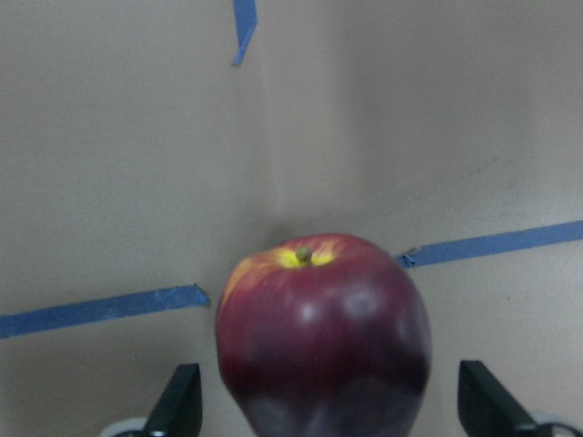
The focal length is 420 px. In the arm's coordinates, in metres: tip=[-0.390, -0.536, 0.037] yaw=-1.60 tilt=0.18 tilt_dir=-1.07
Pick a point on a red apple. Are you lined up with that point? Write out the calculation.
Red apple: pixel (322, 327)
Where the gripper would land: (326, 371)
Error right in the picture: about -0.003 m
Error up in the picture: about 0.018 m
Picture right, in the arm's axes = (cos(yaw), sin(yaw)) = (cos(-1.60), sin(-1.60)) = (-0.029, -1.000)
Picture up, in the arm's axes = (-sin(yaw), cos(yaw)) = (1.000, -0.029)
Move = error right * picture right + error up * picture up = -0.003 * (-0.029, -1.000) + 0.018 * (1.000, -0.029) = (0.018, 0.002) m
Goal = tip + move = (-0.390, -0.536) + (0.018, 0.002) = (-0.372, -0.534) m
Length of the move = sqrt(0.018^2 + 0.002^2) = 0.018 m
Lined up (within 0.02 m)? 0.018 < 0.02, so yes
